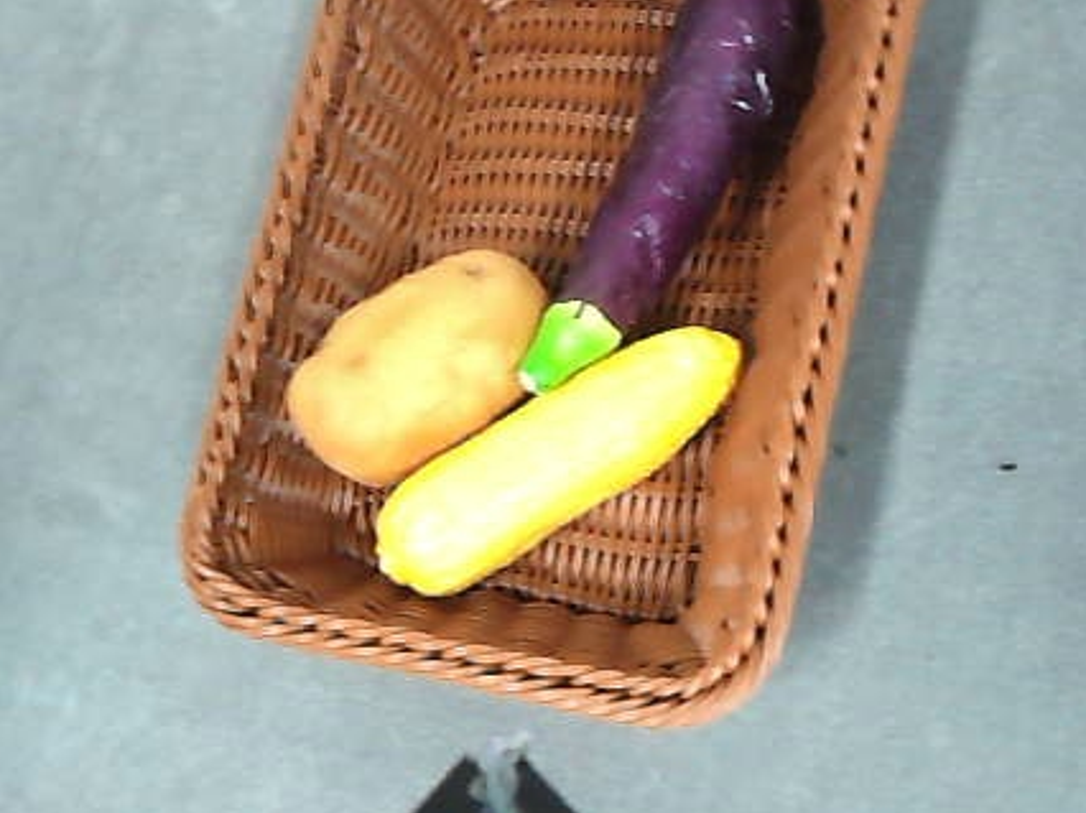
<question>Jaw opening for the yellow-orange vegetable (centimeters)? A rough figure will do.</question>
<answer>Approximately 4cm.</answer>
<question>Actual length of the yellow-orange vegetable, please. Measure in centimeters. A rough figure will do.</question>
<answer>Approximately 13cm.</answer>
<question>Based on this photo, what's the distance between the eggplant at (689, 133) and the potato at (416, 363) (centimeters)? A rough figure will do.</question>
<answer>Approximately 11cm.</answer>
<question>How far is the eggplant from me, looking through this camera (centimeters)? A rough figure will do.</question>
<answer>Approximately 36cm.</answer>
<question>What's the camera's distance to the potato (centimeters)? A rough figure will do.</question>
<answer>Approximately 35cm.</answer>
